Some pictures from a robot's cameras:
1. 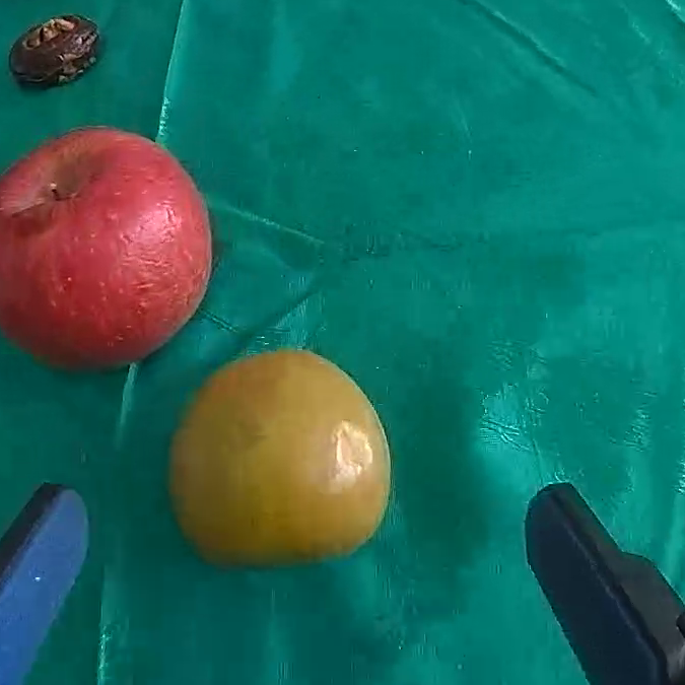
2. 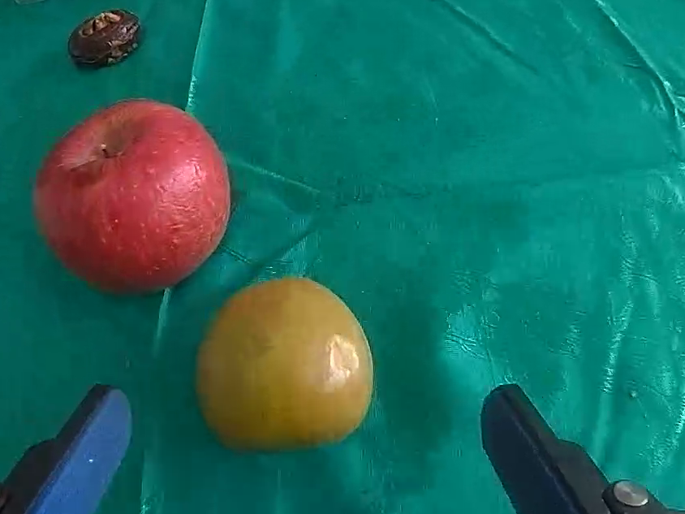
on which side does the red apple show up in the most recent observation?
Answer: left
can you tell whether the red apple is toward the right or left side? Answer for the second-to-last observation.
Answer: left
